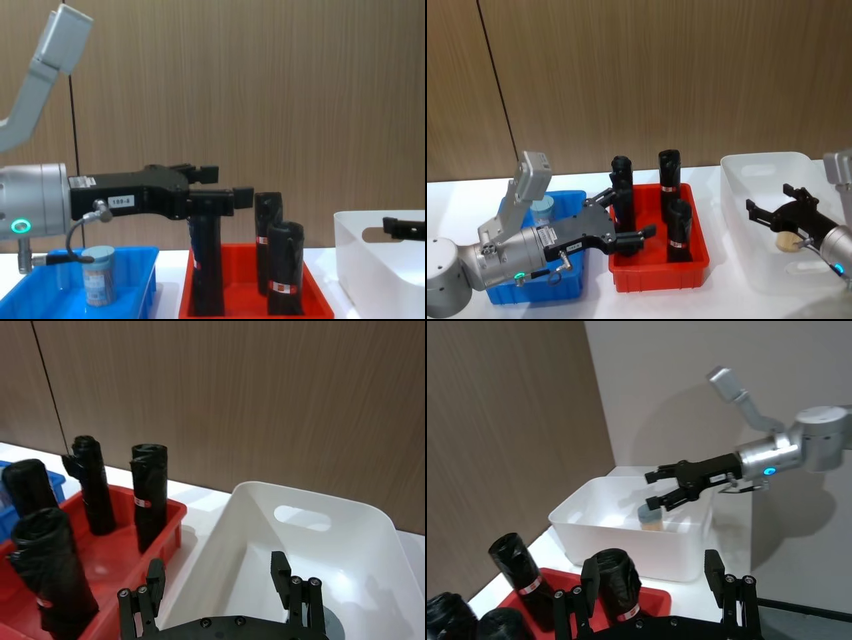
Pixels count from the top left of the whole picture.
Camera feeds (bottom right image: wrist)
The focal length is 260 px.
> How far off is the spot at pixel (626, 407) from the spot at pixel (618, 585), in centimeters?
I'd say 69.9 centimeters.
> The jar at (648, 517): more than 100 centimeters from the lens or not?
No
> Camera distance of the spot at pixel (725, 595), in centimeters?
Estimated at 14.9 centimeters.
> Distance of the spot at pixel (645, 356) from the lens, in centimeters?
I'd say 79.0 centimeters.
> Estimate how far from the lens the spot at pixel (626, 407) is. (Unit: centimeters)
Roughly 88.8 centimeters from the viewpoint.
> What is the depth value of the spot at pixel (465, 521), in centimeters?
Roughly 48.7 centimeters.
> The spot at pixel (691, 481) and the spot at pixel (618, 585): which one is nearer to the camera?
The spot at pixel (618, 585) is closer to the camera.
